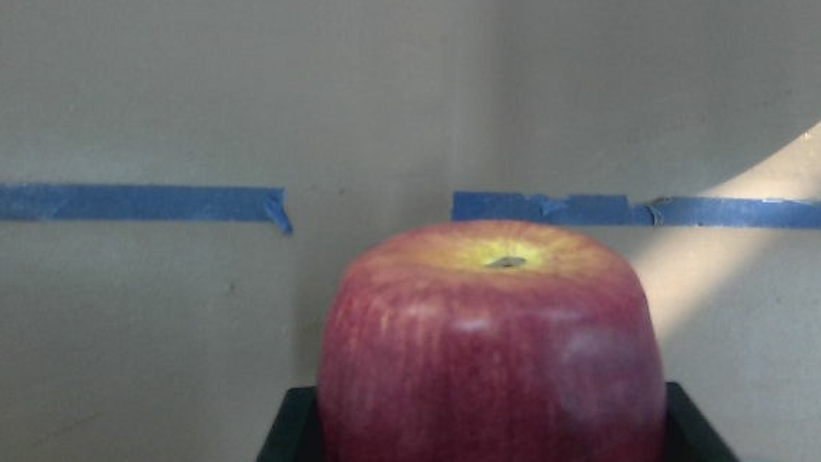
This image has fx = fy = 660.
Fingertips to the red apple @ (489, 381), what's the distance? My estimate: 42 mm.
